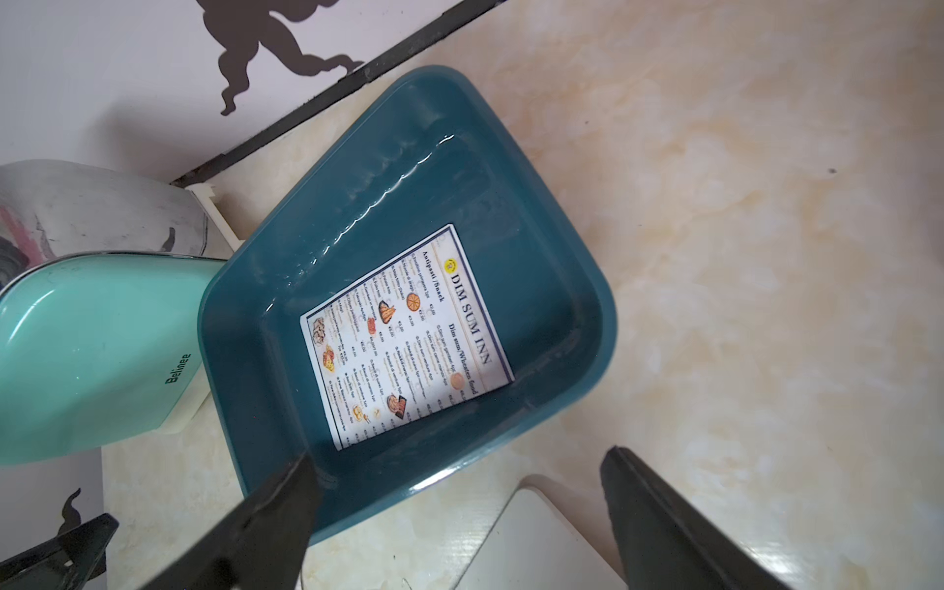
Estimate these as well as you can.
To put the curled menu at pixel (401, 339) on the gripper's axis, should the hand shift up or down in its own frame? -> It's down in the gripper's frame.
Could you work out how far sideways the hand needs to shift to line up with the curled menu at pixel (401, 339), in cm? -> I'd say 5.9 cm left.
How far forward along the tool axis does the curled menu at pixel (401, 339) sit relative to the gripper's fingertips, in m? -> It's 0.197 m.
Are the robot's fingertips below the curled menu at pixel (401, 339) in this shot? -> Yes.
